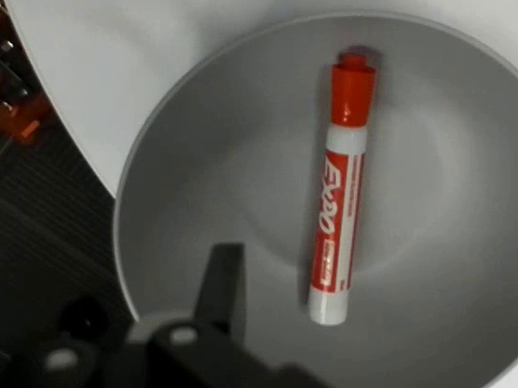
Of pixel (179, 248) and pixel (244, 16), pixel (244, 16) is lower.
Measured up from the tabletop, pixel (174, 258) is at 0.054 meters.
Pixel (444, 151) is 0.015 meters above the tabletop.
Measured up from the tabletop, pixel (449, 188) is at 0.016 meters.
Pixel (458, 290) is 0.035 meters above the tabletop.
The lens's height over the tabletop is 0.295 meters.
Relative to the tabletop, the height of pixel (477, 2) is 0.000 meters.
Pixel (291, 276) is 0.018 meters above the tabletop.
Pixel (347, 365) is 0.043 meters above the tabletop.
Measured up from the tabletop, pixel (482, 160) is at 0.025 meters.
